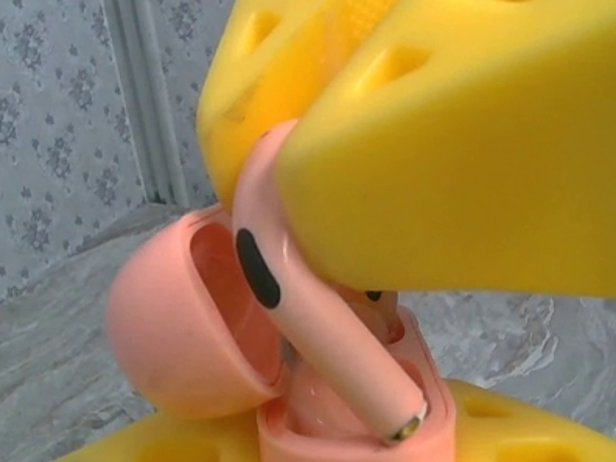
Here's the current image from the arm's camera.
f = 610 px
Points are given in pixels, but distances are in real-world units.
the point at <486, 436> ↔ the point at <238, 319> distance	3 centimeters
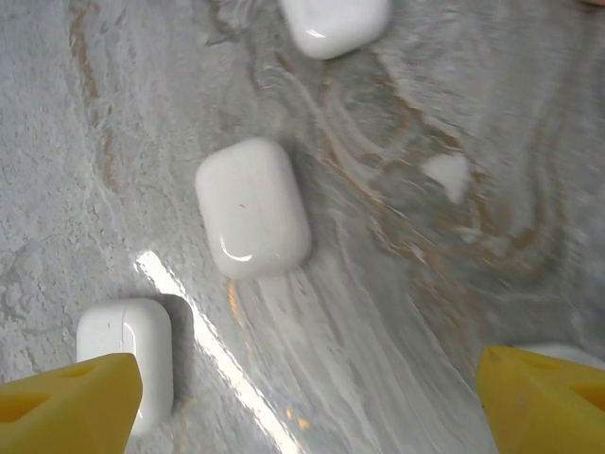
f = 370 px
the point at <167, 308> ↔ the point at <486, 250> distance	15 centimeters
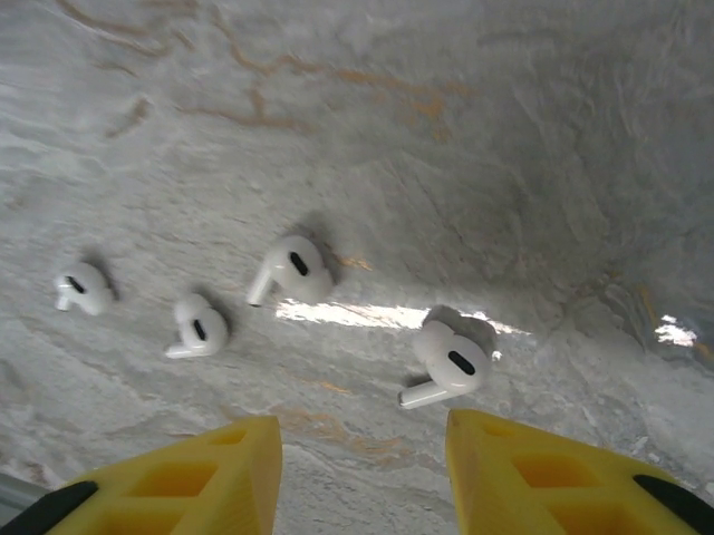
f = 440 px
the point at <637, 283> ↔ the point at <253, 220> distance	11 centimeters
